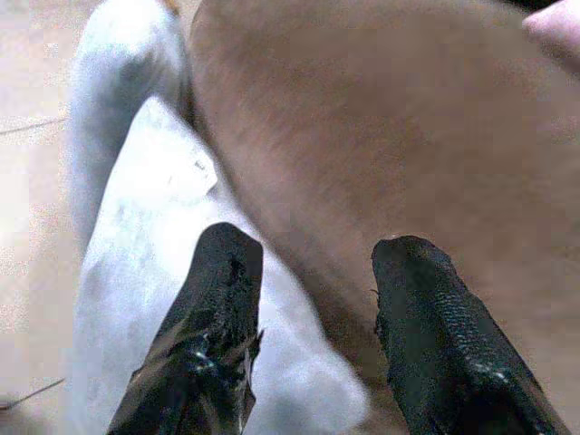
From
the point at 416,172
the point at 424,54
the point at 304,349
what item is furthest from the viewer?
the point at 424,54

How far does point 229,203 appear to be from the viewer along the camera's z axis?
0.257 m

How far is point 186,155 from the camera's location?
0.858 feet

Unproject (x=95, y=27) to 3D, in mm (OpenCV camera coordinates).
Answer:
(-188, -181, 350)

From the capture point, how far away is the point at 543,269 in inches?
7.86

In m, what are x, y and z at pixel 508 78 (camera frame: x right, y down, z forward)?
(0.182, -0.115, 0.304)

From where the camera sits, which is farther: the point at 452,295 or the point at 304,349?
the point at 304,349

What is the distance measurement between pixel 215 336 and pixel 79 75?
1.283 feet

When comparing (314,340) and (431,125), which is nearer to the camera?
(314,340)

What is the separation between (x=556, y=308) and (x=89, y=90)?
0.404 m

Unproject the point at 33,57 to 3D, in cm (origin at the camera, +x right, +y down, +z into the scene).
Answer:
(-64.7, -39.7, 91.6)

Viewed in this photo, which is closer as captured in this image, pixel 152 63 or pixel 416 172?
pixel 416 172

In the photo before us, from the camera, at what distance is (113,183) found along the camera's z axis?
26.6 centimetres

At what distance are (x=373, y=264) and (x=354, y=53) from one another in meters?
0.246

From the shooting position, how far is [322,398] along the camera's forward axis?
0.170 metres

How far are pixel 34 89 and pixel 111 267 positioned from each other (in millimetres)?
858

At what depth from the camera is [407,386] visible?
7.1cm

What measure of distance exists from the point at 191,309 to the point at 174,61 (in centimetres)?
36.1

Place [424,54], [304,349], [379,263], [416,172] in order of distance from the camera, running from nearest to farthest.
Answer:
[379,263] < [304,349] < [416,172] < [424,54]

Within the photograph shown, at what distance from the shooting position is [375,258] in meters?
0.103

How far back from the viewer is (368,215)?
0.217 metres

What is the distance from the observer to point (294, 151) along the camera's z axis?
25.1cm

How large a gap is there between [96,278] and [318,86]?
206 mm
